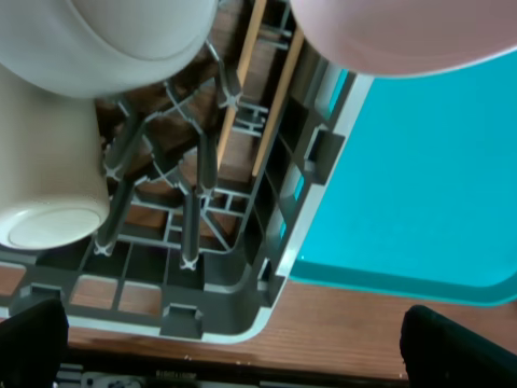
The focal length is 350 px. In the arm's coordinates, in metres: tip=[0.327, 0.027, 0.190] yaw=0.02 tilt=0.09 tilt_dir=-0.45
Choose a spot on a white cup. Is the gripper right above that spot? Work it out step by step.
White cup: at (27, 136)
Where the gripper would land: (214, 120)
Offset right in the picture ≈ -0.091 m
Offset up in the picture ≈ 0.020 m, after correcting for the viewing angle (in raw pixels, the point is below the landing spot)
Picture right, in the arm's axes = (cos(yaw), sin(yaw)) = (cos(0.02), sin(0.02)) = (1.000, 0.020)
Picture up, in the arm's axes = (-sin(yaw), cos(yaw)) = (-0.020, 1.000)
Move = offset right * picture right + offset up * picture up = -0.091 * (1.000, 0.020) + 0.020 * (-0.020, 1.000) = (-0.091, 0.018) m
New position = tip + move = (0.327, 0.027) + (-0.091, 0.018) = (0.236, 0.045) m
Distance to move = sqrt((-0.091)^2 + 0.018^2) = 0.093 m
Lined up (within 0.02 m)? 0.093 >= 0.02, so no
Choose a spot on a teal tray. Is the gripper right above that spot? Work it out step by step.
Teal tray: at (446, 222)
Where the gripper would land: (214, 120)
Offset right in the picture ≈ 0.219 m
Offset up in the picture ≈ -0.104 m
Picture right, in the arm's axes = (cos(yaw), sin(yaw)) = (cos(0.02), sin(0.02)) = (1.000, 0.020)
Picture up, in the arm's axes = (-sin(yaw), cos(yaw)) = (-0.020, 1.000)
Move = offset right * picture right + offset up * picture up = 0.219 * (1.000, 0.020) + (-0.104) * (-0.020, 1.000) = (0.221, -0.100) m
New position = tip + move = (0.327, 0.027) + (0.221, -0.100) = (0.548, -0.073) m
Distance to move = sqrt(0.221^2 + (-0.100)^2) = 0.243 m
Lined up (within 0.02 m)? 0.243 >= 0.02, so no
